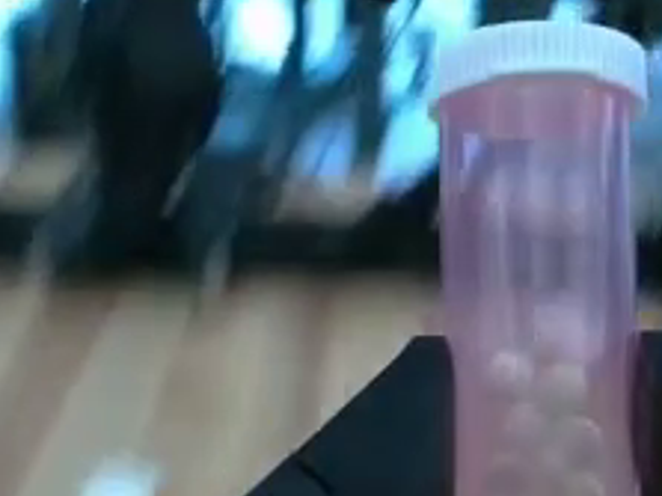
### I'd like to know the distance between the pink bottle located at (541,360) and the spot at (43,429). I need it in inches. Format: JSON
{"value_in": 17.0}

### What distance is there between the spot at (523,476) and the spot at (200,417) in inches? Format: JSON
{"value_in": 16.5}

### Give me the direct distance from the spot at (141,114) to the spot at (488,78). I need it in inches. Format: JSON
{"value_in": 19.6}

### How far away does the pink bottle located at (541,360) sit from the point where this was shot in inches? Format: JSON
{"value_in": 3.9}

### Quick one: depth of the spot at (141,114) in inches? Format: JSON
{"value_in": 22.8}

